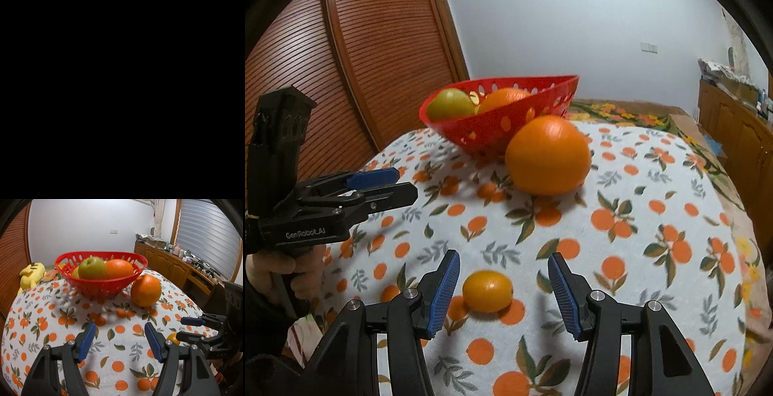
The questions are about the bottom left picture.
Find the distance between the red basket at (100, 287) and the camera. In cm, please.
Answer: About 16.7 cm
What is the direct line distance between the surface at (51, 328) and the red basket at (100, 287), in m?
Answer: About 0.145 m
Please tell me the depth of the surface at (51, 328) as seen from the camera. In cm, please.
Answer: About 15.7 cm
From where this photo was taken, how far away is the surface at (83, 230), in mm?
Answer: About 1424 mm
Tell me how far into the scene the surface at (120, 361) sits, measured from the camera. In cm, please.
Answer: About 13.6 cm
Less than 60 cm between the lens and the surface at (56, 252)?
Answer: Nope
